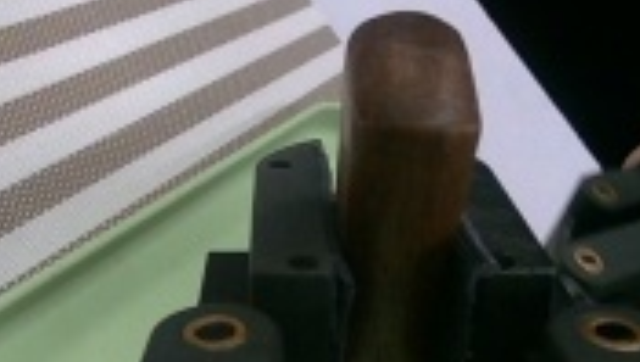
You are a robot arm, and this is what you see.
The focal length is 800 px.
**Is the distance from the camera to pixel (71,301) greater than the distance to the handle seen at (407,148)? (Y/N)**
Y

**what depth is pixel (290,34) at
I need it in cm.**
35.4 cm

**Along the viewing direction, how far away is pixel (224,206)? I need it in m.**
0.270 m

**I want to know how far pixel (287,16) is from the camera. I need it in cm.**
35.9 cm

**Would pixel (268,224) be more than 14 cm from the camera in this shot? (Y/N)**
N

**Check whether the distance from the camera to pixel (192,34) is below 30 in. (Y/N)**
Y

